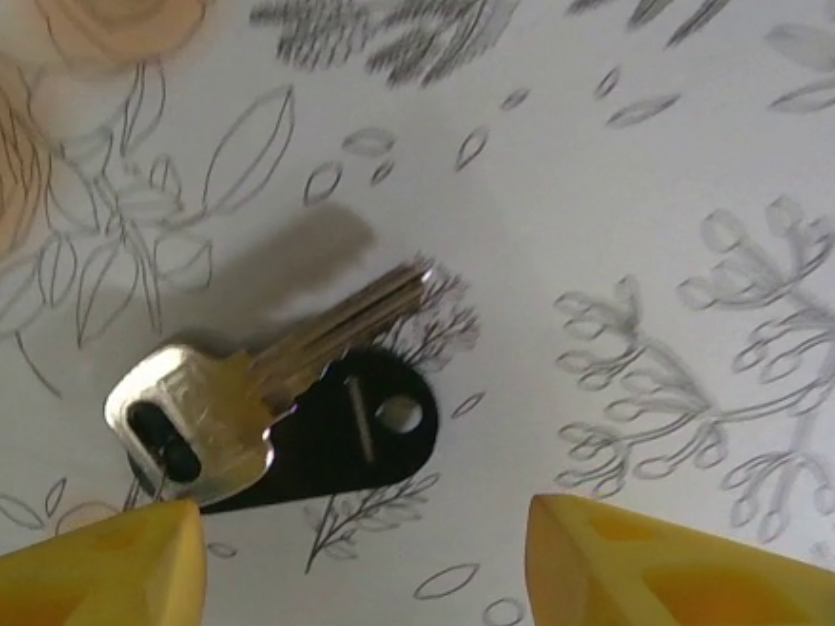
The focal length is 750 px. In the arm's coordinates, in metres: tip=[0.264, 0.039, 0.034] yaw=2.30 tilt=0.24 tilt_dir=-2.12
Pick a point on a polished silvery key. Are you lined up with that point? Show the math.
Polished silvery key: pixel (193, 415)
Where the gripper would land: (374, 460)
Gap right in the image ≈ -0.027 m
Gap up in the image ≈ 0.008 m
Image right, in the arm's axes = (cos(yaw), sin(yaw)) = (cos(2.30), sin(2.30)) = (-0.666, 0.746)
Image up, in the arm's axes = (-sin(yaw), cos(yaw)) = (-0.746, -0.666)
Move = gap right × image right + gap up × image up = -0.027 × (-0.666, 0.746) + 0.008 × (-0.746, -0.666) = (0.012, -0.025) m
Target = tip + move = (0.264, 0.039) + (0.012, -0.025) = (0.276, 0.014) m
Distance to move = √(0.012² + (-0.025)²) = 0.028 m
Lined up (within 0.02 m)? 0.028 ≥ 0.02, so no
